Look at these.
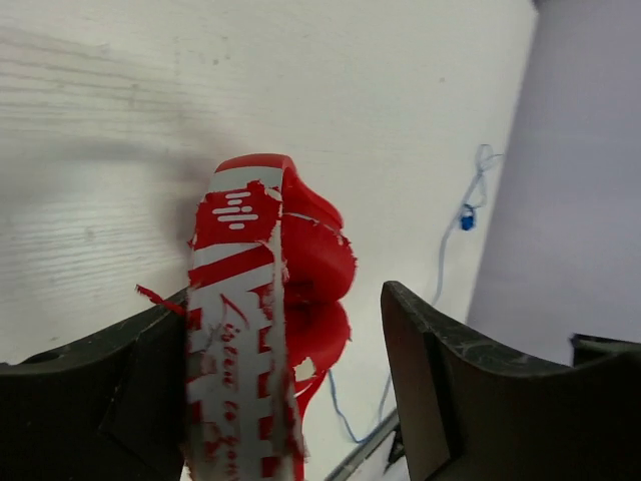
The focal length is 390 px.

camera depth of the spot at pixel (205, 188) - 238mm
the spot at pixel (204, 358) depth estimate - 100mm
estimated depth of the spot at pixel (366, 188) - 405mm
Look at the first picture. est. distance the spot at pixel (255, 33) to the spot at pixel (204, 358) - 210mm
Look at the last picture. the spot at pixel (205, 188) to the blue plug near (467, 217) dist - 640mm
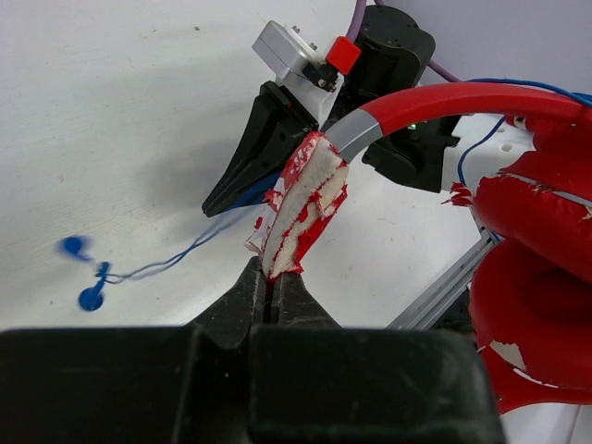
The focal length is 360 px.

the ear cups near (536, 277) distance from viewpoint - 161mm
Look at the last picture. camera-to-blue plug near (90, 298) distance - 347mm
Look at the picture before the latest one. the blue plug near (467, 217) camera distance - 764mm
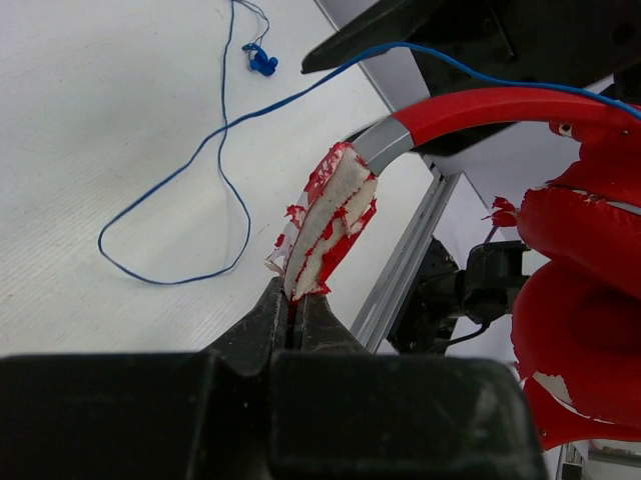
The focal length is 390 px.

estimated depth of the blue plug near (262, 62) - 460mm
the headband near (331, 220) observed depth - 110mm
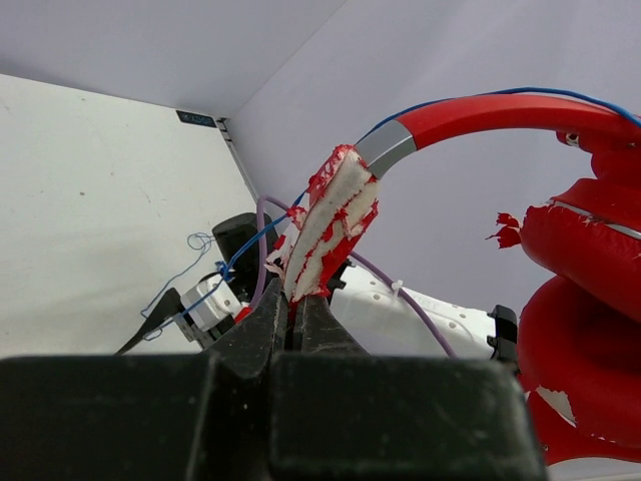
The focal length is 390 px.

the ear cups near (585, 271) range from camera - 128mm
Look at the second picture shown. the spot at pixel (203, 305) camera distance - 405mm
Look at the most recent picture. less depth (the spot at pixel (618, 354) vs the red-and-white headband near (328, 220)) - the red-and-white headband near (328, 220)
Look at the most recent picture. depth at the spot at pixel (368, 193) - 110mm
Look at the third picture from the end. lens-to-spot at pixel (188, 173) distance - 420mm
